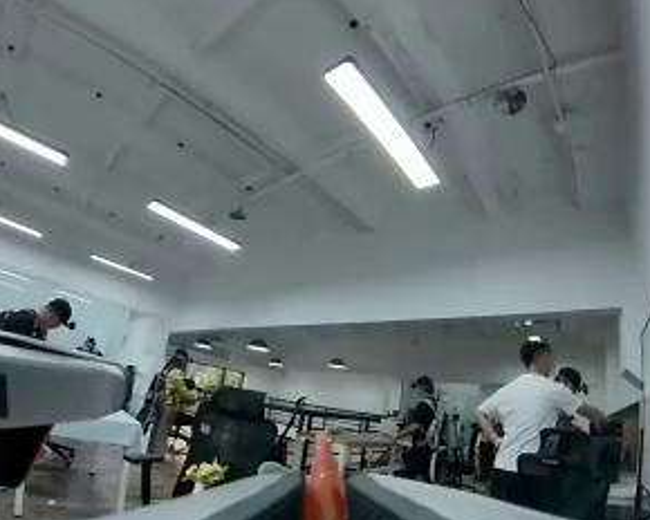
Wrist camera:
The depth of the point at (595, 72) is 163 centimetres.
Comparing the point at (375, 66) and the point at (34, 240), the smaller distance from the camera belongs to the point at (375, 66).
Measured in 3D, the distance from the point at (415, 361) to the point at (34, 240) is 744 centimetres.
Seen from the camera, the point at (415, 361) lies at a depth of 561 centimetres.
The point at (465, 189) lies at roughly 335 centimetres from the camera.
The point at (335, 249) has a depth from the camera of 482 centimetres.
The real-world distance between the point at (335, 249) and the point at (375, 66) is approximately 279 centimetres.
